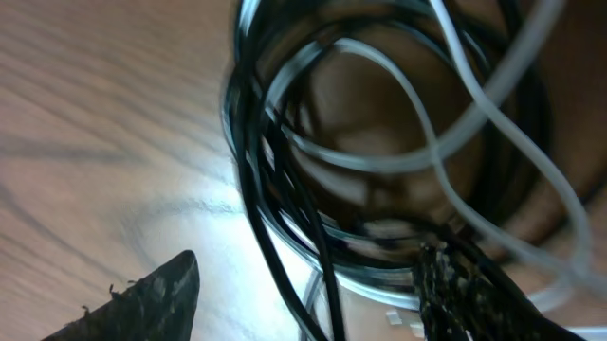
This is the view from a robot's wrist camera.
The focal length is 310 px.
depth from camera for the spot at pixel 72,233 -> 17.1 cm
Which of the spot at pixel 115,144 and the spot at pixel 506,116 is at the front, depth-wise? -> the spot at pixel 506,116
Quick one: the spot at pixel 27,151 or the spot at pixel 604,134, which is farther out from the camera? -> the spot at pixel 27,151
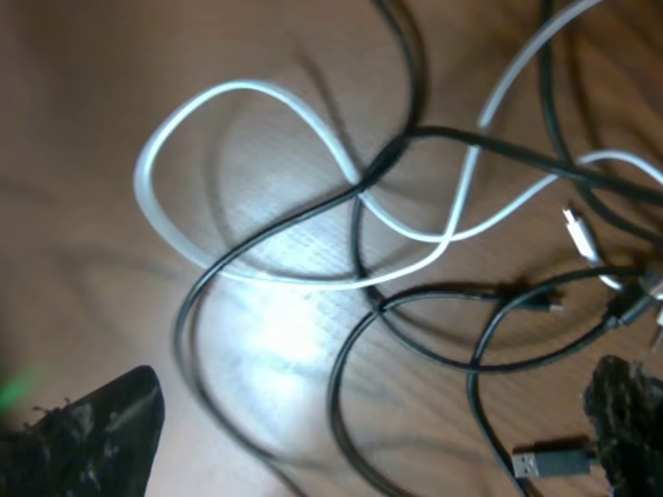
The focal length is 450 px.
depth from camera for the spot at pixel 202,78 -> 22.6 cm
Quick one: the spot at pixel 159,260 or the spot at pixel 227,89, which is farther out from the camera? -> the spot at pixel 159,260
